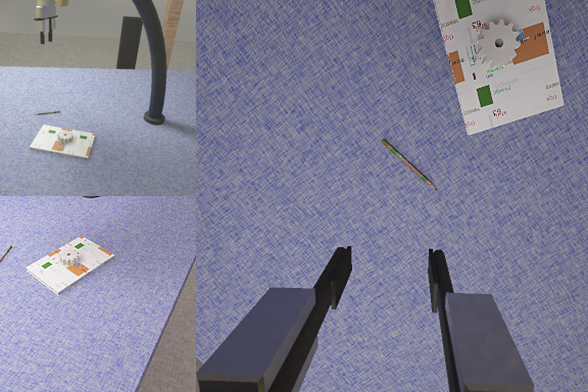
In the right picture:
The gear at pixel (503,42) to the book at pixel (508,83), how far (centimetres)? Answer: About 5.3 centimeters, straight-line.
From the camera, how far is the pencil at pixel (407,163) (centimetres)? Answer: 43.4 centimeters, roughly.
Is it the book at pixel (508,83) or the spot at (218,212) that's farther from the camera? Answer: The spot at (218,212) is the farther one.
Depth to the gear at pixel (503,42), please. (Unit: centimetres) Answer: The gear at pixel (503,42) sits about 37.2 centimeters away.
